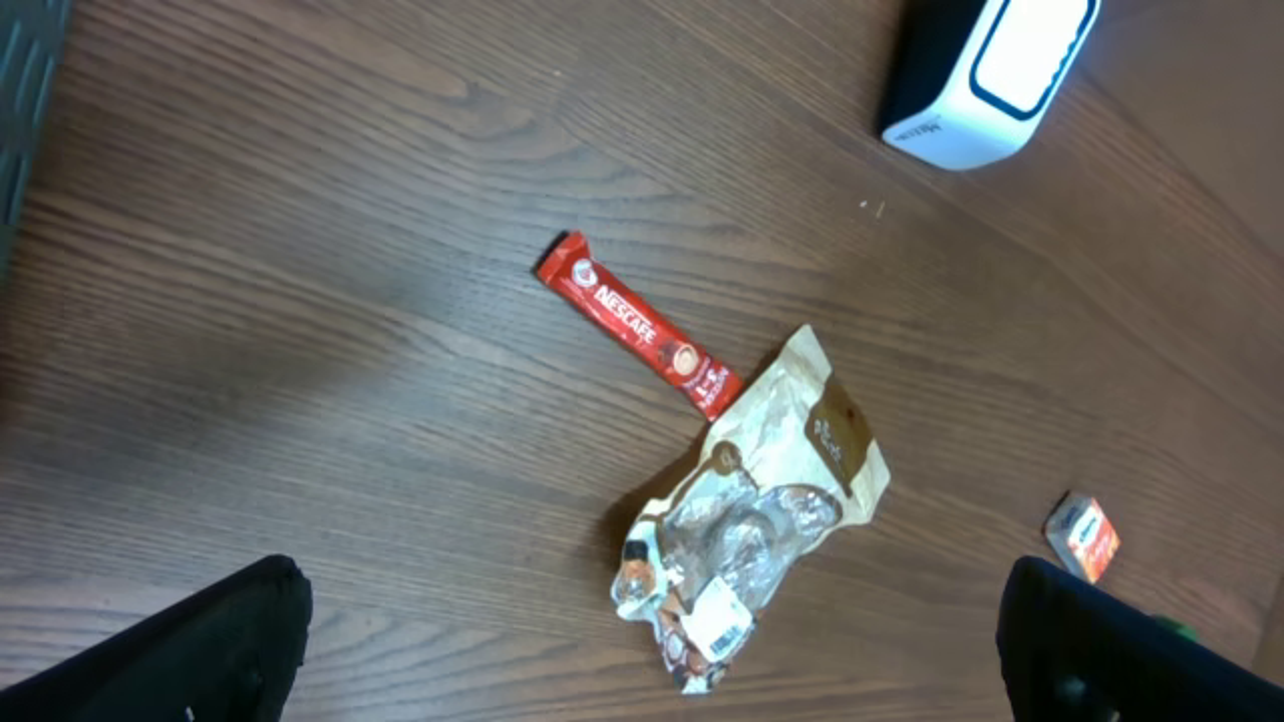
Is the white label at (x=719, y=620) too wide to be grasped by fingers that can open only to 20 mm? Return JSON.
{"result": true}
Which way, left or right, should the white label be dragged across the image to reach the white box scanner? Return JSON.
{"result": "right"}
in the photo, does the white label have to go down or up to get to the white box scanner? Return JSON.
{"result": "up"}
